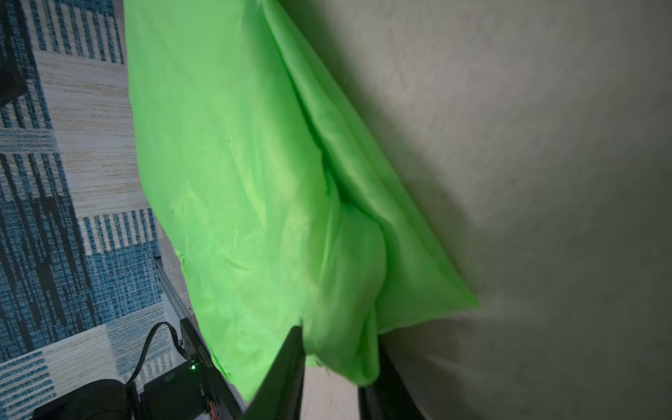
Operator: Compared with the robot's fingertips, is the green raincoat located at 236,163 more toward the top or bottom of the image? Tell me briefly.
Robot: The green raincoat located at 236,163 is closer to the top edge than the robot's fingertips.
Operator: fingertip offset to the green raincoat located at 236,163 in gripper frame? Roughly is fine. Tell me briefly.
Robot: 40mm left, 60mm up and 31mm forward, relative to the hand.
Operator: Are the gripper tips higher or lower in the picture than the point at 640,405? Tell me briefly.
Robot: The gripper tips are higher in the picture.
